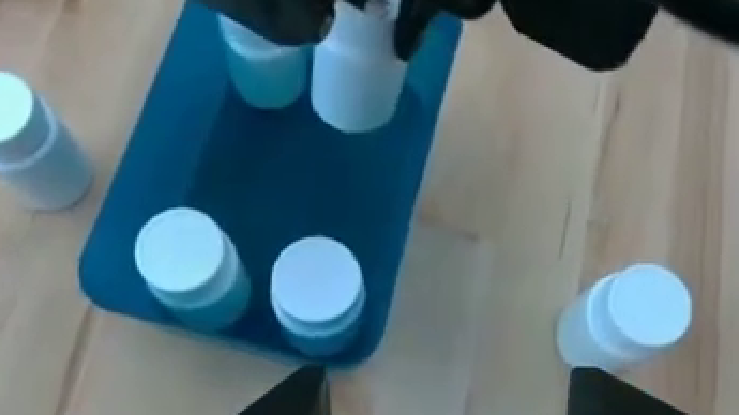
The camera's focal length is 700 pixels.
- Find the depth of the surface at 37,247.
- 34.7 centimeters
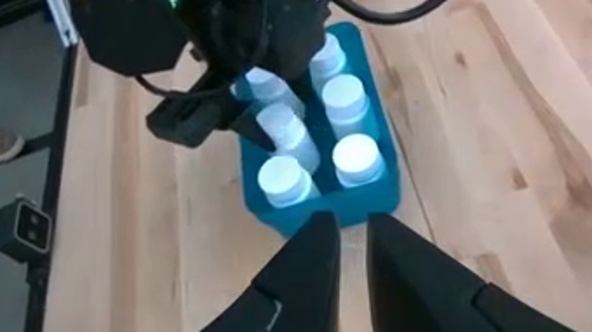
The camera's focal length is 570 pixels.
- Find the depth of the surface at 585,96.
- 48.3 centimeters
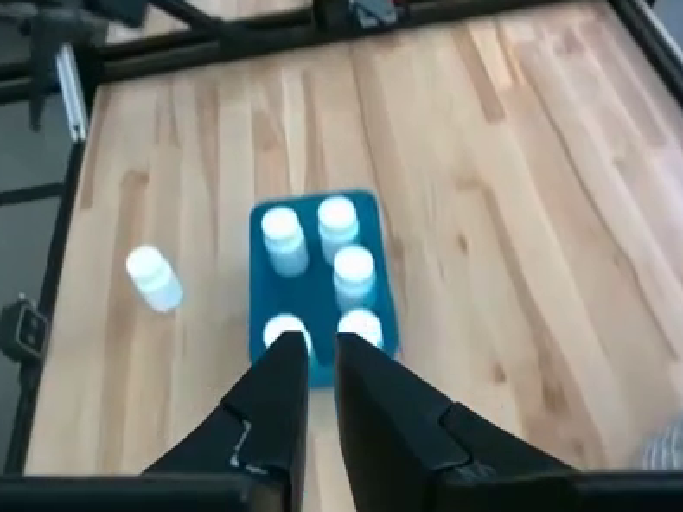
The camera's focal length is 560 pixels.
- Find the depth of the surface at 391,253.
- 59.8 centimeters
